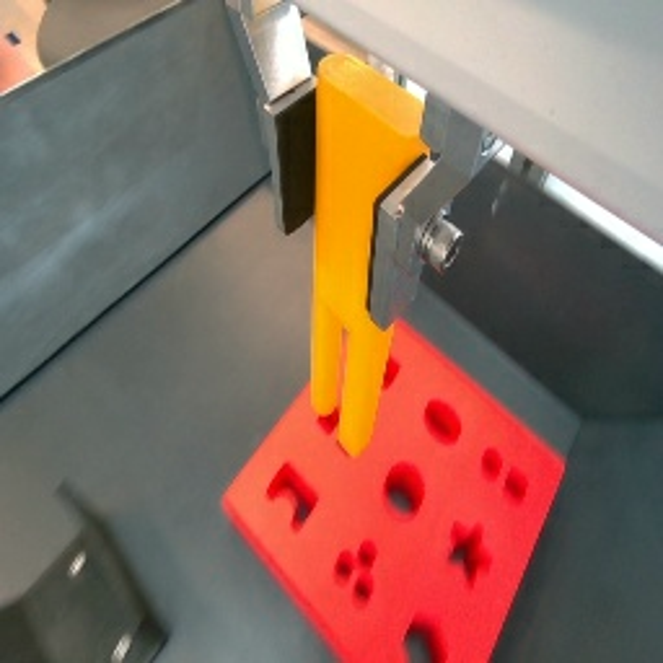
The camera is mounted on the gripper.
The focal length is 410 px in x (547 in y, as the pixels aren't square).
The surface at x=345, y=198 and the surface at x=211, y=438 sit about 13.6 in from each other.
The depth of the surface at x=42, y=470 is 16.6 in.
Going straight from the surface at x=265, y=192 to the surface at x=42, y=470 covers 15.2 in.
In camera coordinates, the surface at x=345, y=198 has a depth of 5.6 in.
From the lens, the surface at x=599, y=524 is about 14.2 in away.
The camera depth at the surface at x=221, y=366 is 18.8 in.
In this photo, of the surface at x=211, y=438 and the surface at x=265, y=192, the one closer to the camera is the surface at x=211, y=438.
The surface at x=221, y=366 and the surface at x=599, y=524 are 15.8 in apart.
